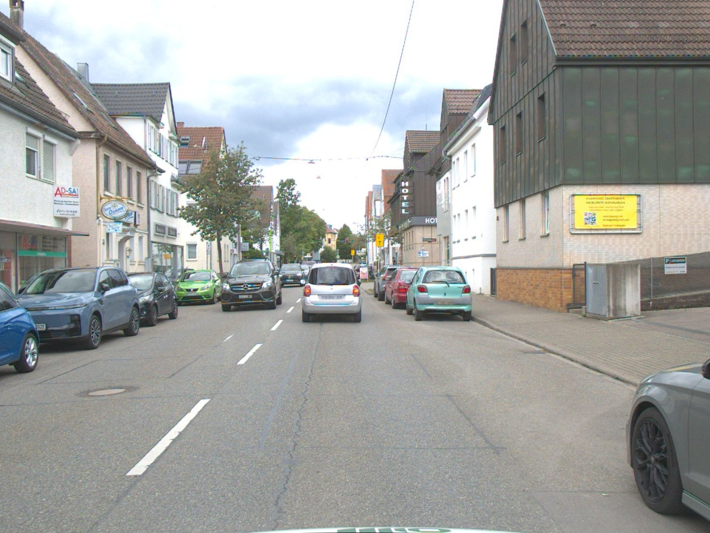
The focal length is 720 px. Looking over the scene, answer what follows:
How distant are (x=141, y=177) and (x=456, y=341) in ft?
80.2

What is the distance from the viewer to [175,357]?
1303 centimetres

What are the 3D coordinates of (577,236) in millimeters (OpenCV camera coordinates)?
(6334, -814, 20430)

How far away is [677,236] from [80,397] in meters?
17.2

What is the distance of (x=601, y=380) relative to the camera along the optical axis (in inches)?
397

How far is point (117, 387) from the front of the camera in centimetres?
978

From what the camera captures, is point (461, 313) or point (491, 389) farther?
point (461, 313)

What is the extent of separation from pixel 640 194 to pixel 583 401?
13.7 meters

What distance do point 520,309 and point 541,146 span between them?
4.92 metres

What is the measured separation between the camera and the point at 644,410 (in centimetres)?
485

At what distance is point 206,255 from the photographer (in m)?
55.7

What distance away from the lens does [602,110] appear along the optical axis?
20.4 metres

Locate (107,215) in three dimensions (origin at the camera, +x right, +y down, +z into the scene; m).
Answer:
(-9.88, -1.95, 28.65)

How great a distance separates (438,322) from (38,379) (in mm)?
11859

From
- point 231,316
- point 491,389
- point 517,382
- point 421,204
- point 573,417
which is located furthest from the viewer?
point 421,204

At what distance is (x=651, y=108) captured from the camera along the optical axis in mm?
20458

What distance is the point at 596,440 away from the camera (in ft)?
21.3

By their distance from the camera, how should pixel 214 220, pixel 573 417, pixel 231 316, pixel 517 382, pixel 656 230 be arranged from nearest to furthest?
pixel 573 417 → pixel 517 382 → pixel 656 230 → pixel 231 316 → pixel 214 220

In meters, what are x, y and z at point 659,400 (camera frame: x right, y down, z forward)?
(1.94, 0.81, 4.56)

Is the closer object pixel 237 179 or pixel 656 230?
pixel 656 230

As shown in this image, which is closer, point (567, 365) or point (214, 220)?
point (567, 365)

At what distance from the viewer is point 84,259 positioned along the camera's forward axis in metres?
28.2

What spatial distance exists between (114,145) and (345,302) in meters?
15.1
